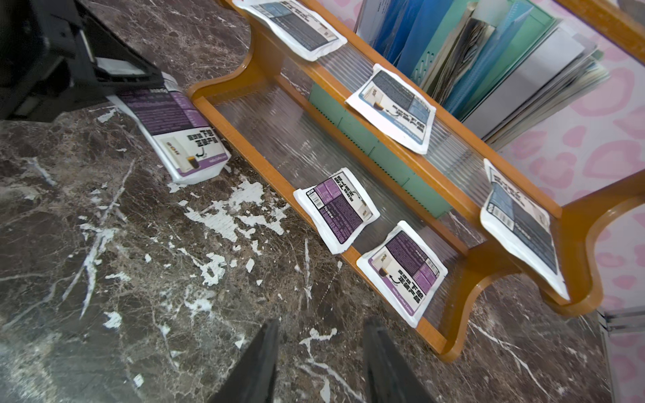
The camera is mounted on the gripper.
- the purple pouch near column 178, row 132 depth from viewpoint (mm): 219
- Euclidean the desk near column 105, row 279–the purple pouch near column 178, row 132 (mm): 150
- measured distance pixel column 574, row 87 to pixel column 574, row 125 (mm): 200
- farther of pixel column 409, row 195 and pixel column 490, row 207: pixel column 409, row 195
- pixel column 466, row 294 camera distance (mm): 323
